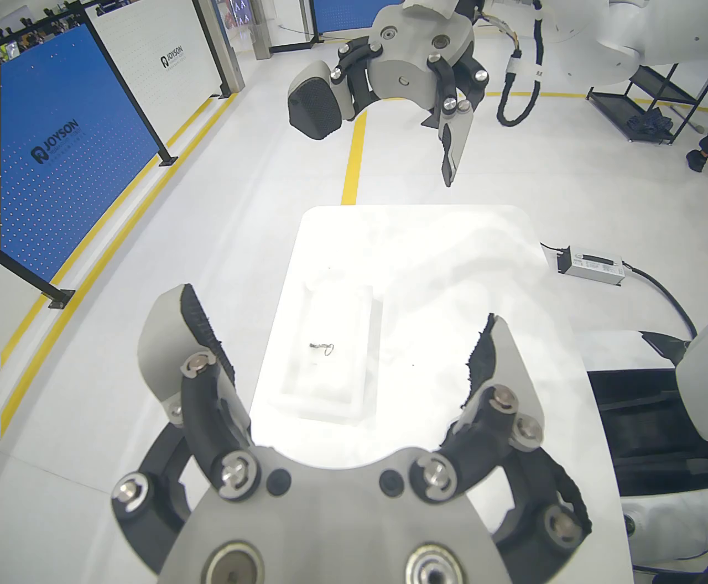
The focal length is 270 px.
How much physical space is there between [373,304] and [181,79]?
3247mm

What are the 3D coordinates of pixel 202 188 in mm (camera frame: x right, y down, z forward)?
(-1073, -851, 2041)

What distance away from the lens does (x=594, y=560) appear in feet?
1.00

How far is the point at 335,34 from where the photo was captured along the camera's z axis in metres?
3.91

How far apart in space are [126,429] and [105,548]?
423 millimetres

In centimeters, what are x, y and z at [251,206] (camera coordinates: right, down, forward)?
(-60.8, -63.5, 183.0)

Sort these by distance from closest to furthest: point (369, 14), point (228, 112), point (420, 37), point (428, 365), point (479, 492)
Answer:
point (420, 37) < point (479, 492) < point (428, 365) < point (228, 112) < point (369, 14)

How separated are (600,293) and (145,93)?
342.5 centimetres

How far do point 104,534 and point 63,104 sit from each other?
231.7 cm

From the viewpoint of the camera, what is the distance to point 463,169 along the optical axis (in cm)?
182.8

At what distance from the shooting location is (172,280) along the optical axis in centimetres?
153.9

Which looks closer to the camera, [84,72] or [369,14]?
[84,72]

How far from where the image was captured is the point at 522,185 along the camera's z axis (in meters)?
1.66

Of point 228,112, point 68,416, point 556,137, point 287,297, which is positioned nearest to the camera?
point 287,297

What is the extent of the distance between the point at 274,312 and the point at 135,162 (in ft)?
6.25

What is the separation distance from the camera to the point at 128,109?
1901 mm

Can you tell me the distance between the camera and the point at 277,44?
12.714 feet

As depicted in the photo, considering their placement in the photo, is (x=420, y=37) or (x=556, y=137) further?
(x=556, y=137)

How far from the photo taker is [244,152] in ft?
7.48

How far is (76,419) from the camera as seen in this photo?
1.12 m

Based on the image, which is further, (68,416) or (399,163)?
(399,163)

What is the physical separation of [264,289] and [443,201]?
1.21 metres

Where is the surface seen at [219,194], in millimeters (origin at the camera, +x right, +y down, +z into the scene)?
(-896, -770, 1967)
